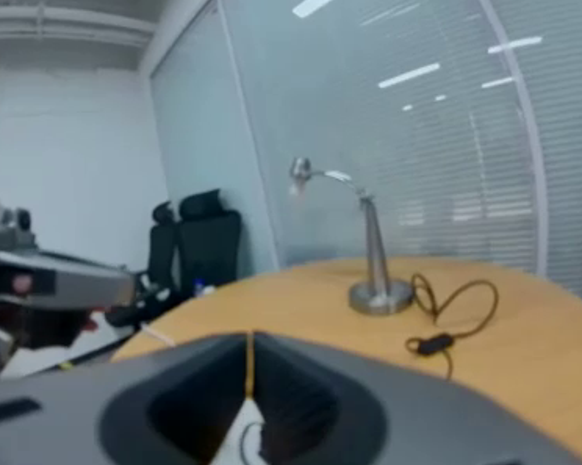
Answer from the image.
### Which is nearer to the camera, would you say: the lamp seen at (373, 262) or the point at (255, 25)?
The lamp seen at (373, 262).

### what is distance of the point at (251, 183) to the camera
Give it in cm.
125.6cm.

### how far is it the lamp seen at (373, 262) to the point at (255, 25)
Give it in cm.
125.4cm.

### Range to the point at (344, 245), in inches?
39.6in.

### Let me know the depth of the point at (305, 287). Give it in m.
0.732m.

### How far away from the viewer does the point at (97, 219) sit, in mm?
1561mm.

